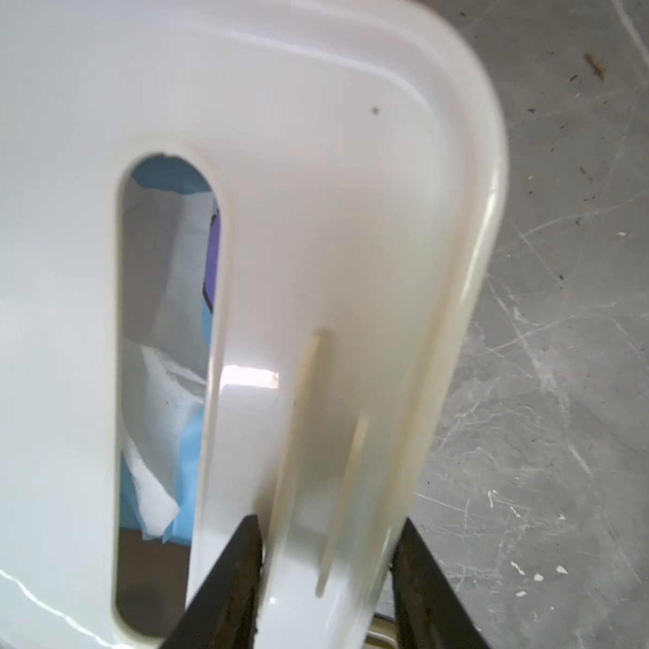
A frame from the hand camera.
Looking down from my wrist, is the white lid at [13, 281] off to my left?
Yes
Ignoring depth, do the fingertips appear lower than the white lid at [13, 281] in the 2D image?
Yes
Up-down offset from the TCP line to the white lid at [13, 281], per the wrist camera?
Up: 0.057 meters
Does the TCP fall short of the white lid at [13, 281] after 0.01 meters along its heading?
Yes
